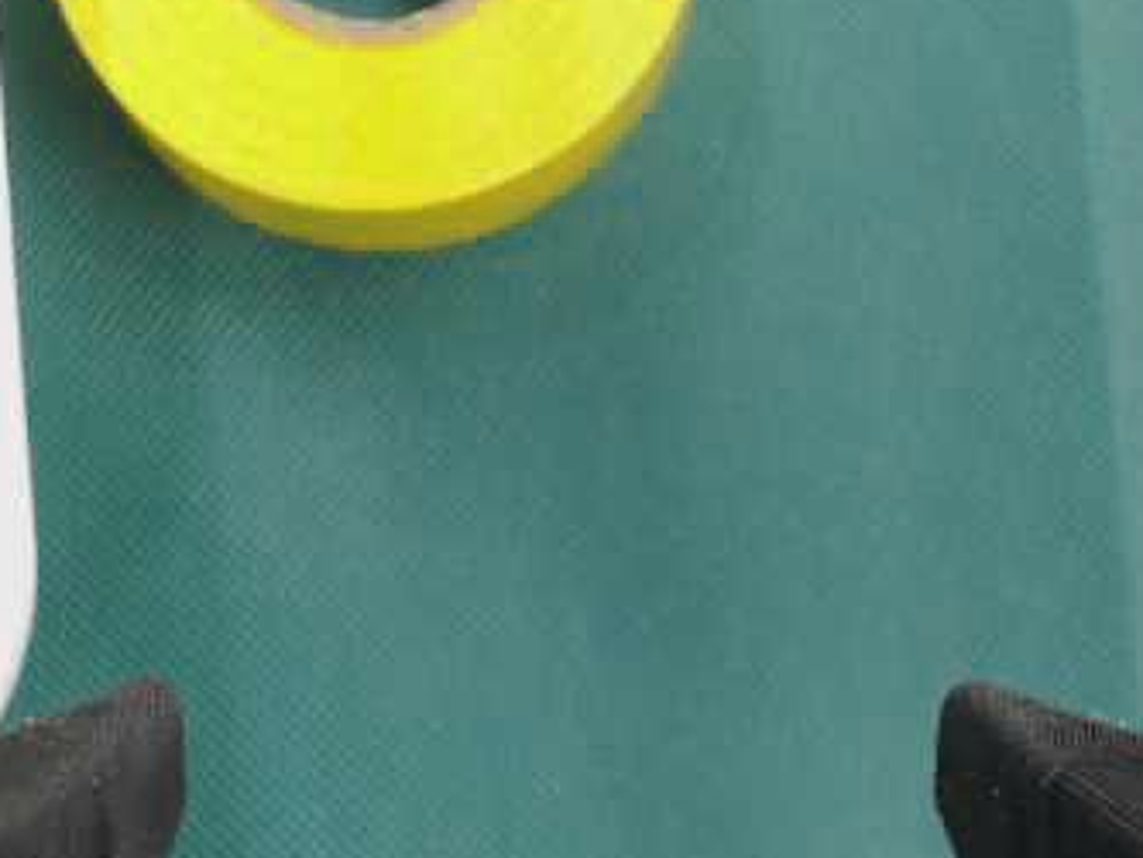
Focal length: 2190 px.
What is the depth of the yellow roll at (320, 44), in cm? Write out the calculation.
Physical size ≈ 6.5 cm
Endpoints: (77, 44), (674, 44)
Size in the image = 674 − 77 = 597 px
Distance from the camera = focal length × physical size ÷ size in the image = 2190 × 6.5 ÷ 597 = 23.8 cm
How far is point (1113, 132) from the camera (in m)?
0.255
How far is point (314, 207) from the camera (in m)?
0.237
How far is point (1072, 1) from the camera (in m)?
0.256
